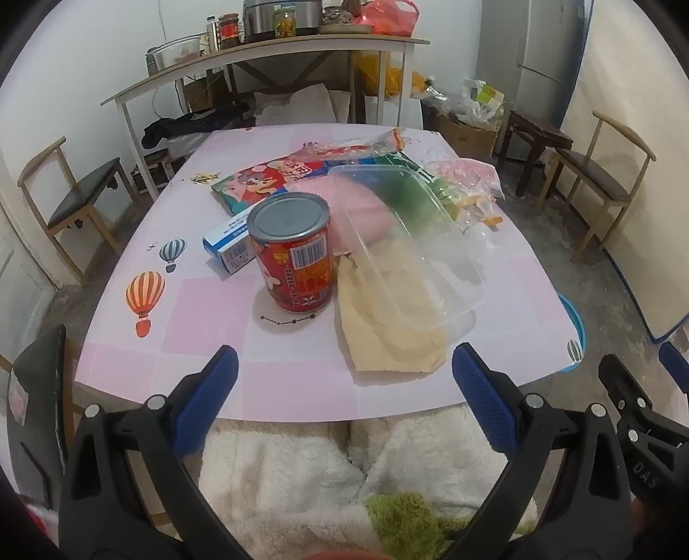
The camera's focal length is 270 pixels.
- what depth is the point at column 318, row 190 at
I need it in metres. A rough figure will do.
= 0.29
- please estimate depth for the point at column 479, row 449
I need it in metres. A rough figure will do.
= 0.17
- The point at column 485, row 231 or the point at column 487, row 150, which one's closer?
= point at column 485, row 231
